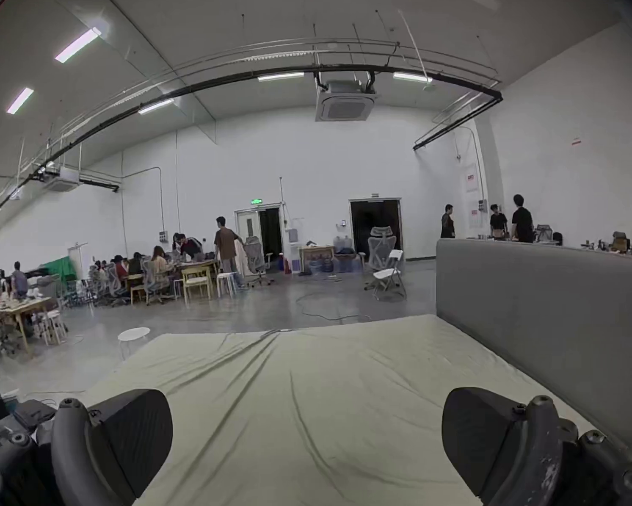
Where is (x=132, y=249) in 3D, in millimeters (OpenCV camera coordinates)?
(-6484, -273, 6924)

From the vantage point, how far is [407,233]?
24.264 feet

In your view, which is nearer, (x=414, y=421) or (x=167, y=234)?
(x=414, y=421)

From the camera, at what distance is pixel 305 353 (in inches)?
45.23

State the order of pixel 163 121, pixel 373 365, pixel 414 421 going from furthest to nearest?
pixel 163 121 → pixel 373 365 → pixel 414 421

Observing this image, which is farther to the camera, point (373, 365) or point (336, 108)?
point (336, 108)

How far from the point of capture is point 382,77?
5327 mm

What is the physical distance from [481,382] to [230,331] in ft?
9.318

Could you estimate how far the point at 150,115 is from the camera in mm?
5374

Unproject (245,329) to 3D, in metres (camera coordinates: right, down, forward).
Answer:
(-0.921, 0.989, 2.928)

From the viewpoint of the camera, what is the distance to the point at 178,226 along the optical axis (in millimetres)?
7013

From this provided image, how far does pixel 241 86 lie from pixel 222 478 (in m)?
7.335

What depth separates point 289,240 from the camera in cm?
722.5

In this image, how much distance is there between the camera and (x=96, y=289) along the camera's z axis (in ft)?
14.921

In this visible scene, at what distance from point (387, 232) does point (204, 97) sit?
610.9 cm

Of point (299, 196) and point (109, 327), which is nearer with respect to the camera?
point (109, 327)

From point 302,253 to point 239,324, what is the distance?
12.860 ft

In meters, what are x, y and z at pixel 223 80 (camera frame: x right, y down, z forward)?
(-1.420, -2.768, 3.006)

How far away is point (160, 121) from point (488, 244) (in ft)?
28.299

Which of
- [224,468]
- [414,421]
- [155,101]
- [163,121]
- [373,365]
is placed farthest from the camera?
[163,121]

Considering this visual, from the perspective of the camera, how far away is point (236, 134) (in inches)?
272.19

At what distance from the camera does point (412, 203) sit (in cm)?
732.2

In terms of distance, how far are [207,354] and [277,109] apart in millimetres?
7809
